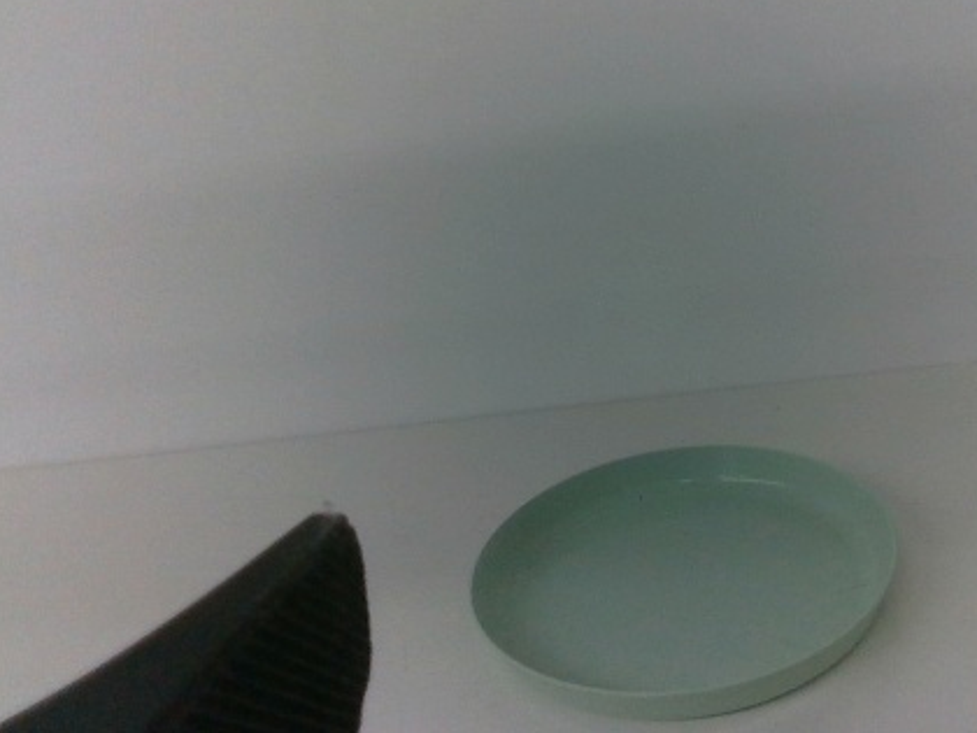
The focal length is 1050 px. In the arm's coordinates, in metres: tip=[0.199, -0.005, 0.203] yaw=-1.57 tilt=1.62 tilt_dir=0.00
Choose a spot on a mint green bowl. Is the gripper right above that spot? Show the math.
Mint green bowl: at (685, 578)
Going straight down, the gripper lands: below the picture
Gap right in the picture ≈ -0.011 m
Gap up in the picture ≈ 0.313 m
Picture right, in the arm's axes = (cos(yaw), sin(yaw)) = (cos(-1.57), sin(-1.57)) = (0.001, -1.000)
Picture up, in the arm's axes = (-sin(yaw), cos(yaw)) = (1.000, 0.001)
Move = gap right × picture right + gap up × picture up = -0.011 × (0.001, -1.000) + 0.313 × (1.000, 0.001) = (0.313, 0.011) m
Goal = tip + move = (0.199, -0.005) + (0.313, 0.011) = (0.512, 0.006) m
Length of the move = √(0.313² + 0.011²) = 0.313 m
Lined up (within 0.02 m)? 0.313 ≥ 0.02, so no
